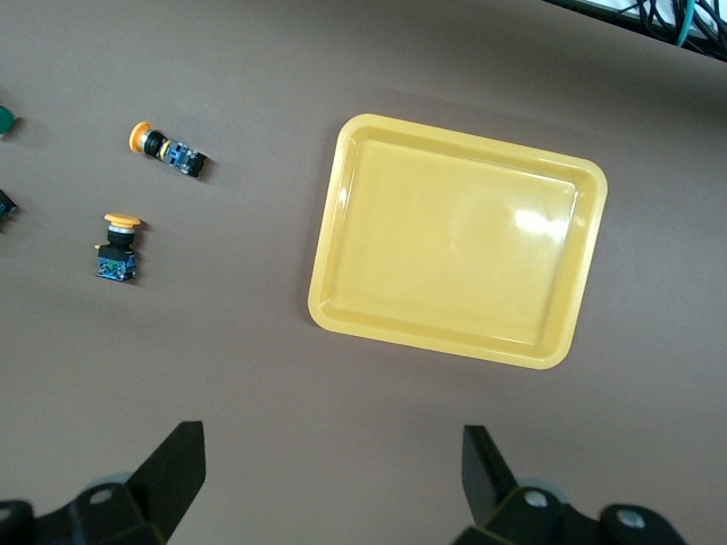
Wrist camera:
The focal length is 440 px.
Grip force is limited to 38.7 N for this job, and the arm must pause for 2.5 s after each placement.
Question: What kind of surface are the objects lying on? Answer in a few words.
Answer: A plain grey flat surface

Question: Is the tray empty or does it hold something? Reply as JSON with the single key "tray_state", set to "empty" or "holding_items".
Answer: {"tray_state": "empty"}

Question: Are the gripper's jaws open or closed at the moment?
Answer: The gripper is open, with its two black jaws spread well apart.

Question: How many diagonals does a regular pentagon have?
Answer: A regular pentagon has five diagonals.

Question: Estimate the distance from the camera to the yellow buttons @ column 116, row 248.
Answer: 52.8 cm

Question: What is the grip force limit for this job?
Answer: The grip force limit is 38.7 N.

